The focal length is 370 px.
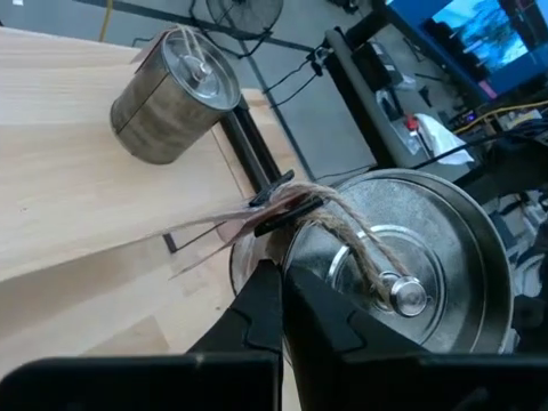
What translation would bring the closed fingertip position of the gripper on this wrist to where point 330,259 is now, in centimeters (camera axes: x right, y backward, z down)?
(1.6, -0.7, -0.3)

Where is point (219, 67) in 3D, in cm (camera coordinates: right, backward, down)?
(-4.7, -31.2, -11.7)

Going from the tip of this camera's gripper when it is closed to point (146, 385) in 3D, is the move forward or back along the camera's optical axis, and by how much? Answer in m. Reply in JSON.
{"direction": "back", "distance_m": 0.075}

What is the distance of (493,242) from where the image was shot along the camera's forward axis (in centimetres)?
12.6

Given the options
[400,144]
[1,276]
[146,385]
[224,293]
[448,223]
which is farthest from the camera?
[400,144]

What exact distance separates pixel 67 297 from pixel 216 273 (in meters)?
0.206

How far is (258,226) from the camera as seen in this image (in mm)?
118

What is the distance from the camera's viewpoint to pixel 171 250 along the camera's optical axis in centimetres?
48.2

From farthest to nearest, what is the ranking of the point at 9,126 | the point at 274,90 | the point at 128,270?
the point at 274,90, the point at 128,270, the point at 9,126

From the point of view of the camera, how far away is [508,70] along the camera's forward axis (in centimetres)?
119.6

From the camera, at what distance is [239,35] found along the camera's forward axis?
7.822 ft

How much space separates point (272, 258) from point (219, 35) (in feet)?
8.468

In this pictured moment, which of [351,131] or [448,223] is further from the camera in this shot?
[351,131]

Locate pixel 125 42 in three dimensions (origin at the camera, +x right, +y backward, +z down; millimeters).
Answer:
(-751, -1803, -819)

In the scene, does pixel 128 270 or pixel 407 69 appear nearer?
pixel 128 270

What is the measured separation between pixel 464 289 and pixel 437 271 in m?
0.011

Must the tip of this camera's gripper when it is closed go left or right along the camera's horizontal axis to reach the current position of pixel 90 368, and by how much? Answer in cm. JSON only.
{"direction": "left", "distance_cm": 1.9}

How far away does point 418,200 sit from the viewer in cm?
12.8

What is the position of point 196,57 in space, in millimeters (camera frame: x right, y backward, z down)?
(-63, -296, -120)

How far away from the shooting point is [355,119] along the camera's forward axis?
940mm

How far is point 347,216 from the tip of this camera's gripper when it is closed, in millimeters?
30

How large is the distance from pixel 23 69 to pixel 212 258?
1.091 feet

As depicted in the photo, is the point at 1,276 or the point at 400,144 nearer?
the point at 1,276

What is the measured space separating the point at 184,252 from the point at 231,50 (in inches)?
87.69

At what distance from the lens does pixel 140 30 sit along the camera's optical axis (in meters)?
1.937

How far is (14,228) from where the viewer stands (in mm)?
224

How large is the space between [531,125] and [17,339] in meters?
0.634
